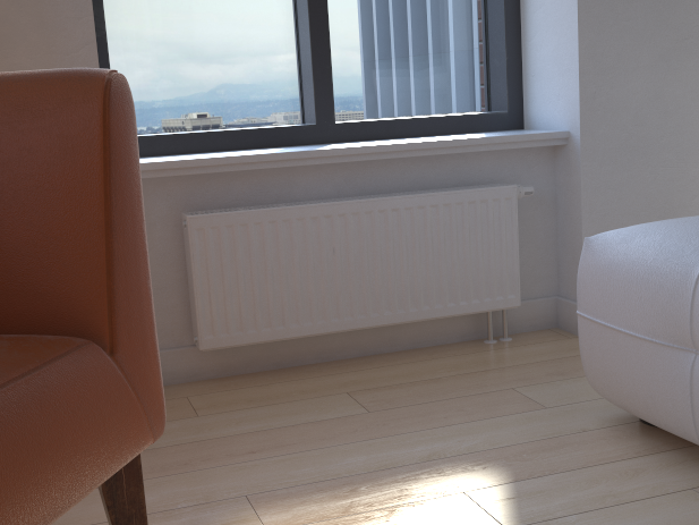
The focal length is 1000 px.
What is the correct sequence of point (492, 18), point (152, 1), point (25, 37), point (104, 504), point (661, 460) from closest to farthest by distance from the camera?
point (104, 504), point (661, 460), point (25, 37), point (152, 1), point (492, 18)

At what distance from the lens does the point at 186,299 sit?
2.72m

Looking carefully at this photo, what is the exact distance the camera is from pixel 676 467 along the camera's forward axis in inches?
75.0

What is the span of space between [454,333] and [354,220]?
1.65 feet

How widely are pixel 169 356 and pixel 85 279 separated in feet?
4.56

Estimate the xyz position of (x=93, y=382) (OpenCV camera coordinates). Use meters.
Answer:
(-0.32, 0.15, 1.28)

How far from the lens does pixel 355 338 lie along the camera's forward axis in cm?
286

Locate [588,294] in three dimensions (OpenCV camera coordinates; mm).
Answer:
(519, 69, 2158)

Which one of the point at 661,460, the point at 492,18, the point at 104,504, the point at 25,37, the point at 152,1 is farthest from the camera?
the point at 492,18

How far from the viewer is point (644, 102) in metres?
2.90

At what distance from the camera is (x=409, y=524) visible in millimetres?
1740

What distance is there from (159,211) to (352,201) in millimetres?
511

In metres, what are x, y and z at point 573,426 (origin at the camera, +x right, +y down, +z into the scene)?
(0.49, 0.36, 2.17)

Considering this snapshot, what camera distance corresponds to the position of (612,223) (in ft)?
9.58

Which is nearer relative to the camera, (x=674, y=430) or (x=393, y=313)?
(x=674, y=430)

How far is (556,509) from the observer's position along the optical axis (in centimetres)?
176

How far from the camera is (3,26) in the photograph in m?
2.35

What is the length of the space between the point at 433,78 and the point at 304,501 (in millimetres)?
1697

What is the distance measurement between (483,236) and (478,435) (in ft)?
2.71

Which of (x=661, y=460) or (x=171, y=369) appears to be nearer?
(x=661, y=460)

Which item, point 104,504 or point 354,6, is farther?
point 354,6

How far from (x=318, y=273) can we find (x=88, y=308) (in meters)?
1.39

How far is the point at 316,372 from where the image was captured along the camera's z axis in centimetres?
275
